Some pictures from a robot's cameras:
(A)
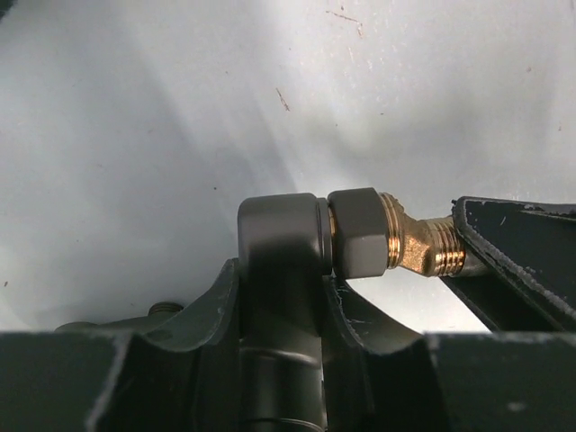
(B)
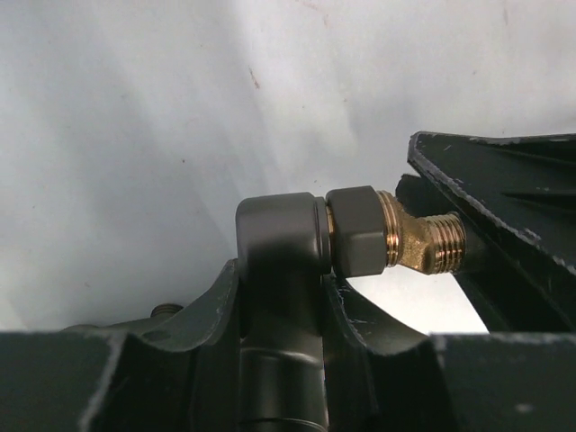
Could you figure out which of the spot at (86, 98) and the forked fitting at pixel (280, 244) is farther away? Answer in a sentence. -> The more distant is the spot at (86, 98).
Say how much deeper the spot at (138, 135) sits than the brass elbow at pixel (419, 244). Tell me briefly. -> 0.039 m behind.
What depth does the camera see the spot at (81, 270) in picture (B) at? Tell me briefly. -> Roughly 0.167 m from the viewpoint.
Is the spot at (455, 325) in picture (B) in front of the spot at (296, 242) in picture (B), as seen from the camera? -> No
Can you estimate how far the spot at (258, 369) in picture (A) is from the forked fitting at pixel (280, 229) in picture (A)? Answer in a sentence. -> It's about 0.044 m.
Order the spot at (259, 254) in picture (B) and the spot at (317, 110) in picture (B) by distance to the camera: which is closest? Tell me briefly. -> The spot at (259, 254) in picture (B).
